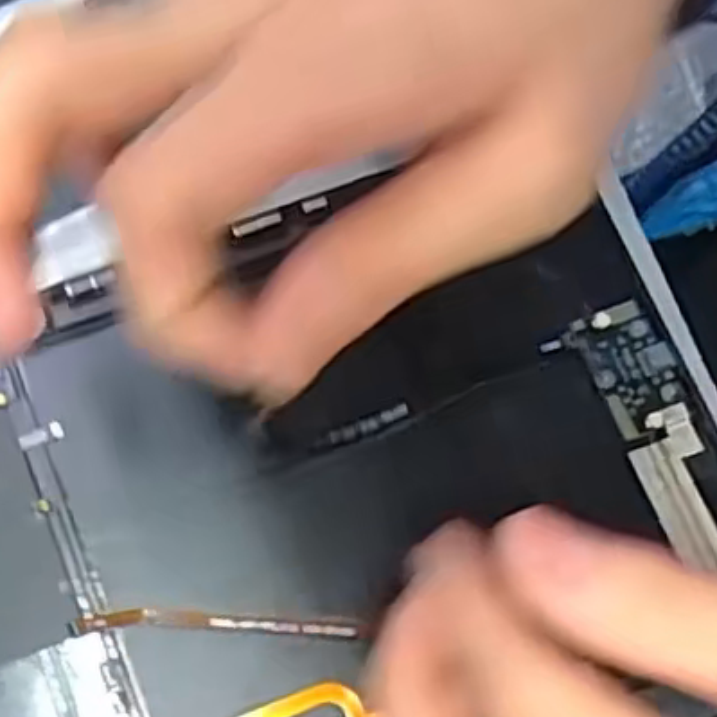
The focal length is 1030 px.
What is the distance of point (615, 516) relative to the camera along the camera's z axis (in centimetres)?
28.5

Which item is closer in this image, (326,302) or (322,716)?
(326,302)

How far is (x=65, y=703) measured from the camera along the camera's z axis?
24.8 centimetres

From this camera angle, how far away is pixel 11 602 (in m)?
0.255

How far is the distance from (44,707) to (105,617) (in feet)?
0.088

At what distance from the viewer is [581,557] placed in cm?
17.9

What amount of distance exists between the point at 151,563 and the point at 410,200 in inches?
4.99

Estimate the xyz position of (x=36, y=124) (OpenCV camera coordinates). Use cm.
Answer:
(-5.6, -4.1, 18.1)

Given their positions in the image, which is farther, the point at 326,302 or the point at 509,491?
the point at 509,491

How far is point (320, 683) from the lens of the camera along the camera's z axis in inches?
10.14

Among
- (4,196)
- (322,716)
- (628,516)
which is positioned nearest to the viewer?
(4,196)

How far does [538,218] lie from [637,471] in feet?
0.381

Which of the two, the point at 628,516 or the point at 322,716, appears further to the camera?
the point at 628,516

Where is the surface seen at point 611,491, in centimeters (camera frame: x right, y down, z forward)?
(6.8, 3.7, 28.6)

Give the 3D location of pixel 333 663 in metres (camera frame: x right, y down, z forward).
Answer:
(-0.006, 0.079, 0.260)

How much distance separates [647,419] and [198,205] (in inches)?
6.41

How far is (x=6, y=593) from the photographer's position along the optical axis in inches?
10.05

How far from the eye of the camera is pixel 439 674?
8.17 inches

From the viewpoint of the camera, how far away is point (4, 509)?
0.262 m

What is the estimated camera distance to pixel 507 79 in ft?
0.601

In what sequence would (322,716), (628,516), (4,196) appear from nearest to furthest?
(4,196) → (322,716) → (628,516)

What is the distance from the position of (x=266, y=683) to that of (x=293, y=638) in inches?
0.53

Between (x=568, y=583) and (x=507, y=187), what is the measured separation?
0.229ft
